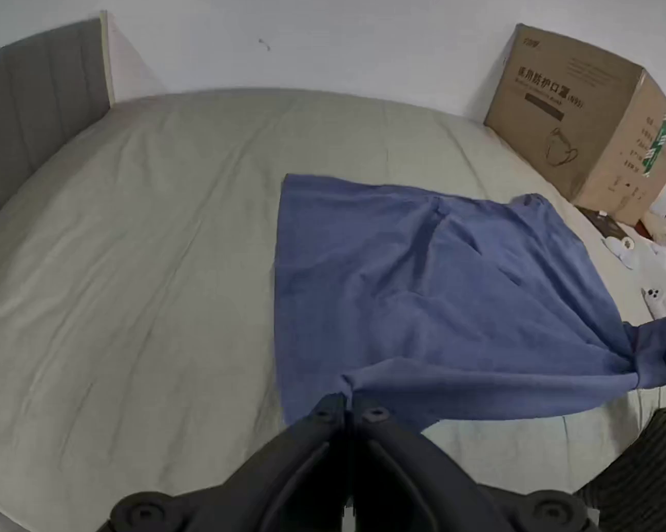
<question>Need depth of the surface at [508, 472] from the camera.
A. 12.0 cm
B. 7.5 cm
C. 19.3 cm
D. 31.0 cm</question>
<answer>C</answer>
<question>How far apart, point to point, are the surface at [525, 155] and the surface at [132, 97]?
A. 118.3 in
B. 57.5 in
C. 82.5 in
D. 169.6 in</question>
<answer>B</answer>
